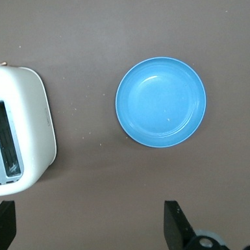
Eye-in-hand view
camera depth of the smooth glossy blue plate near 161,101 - 57 cm.
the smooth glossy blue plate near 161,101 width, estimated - 20 cm.
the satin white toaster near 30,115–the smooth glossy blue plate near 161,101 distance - 29 cm.
